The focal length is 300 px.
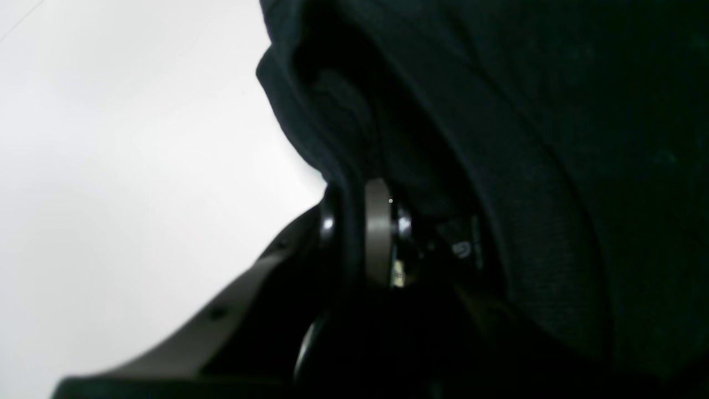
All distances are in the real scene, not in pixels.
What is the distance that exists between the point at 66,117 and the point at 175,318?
11.4cm

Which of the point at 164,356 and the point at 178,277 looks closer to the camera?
the point at 164,356

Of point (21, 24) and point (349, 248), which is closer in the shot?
point (349, 248)

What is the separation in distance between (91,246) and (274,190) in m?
0.11

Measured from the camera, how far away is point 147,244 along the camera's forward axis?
0.474 feet

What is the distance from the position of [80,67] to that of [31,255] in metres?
0.11

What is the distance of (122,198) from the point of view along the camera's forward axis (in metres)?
0.14

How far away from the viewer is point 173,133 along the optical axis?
133 mm

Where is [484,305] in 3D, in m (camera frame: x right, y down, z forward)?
(0.027, 0.022, 0.064)

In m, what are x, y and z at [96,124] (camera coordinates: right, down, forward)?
(-0.127, -0.038, 0.143)

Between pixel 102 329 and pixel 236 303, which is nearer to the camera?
pixel 236 303

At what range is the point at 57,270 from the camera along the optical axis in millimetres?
166

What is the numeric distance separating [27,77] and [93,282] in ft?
0.36

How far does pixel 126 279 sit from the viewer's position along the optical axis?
0.15 m

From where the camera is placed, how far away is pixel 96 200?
0.489ft

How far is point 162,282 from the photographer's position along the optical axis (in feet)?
0.48

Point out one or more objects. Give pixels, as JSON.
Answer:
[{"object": "black cloth", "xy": [525, 110]}]

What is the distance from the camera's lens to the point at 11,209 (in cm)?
17.0
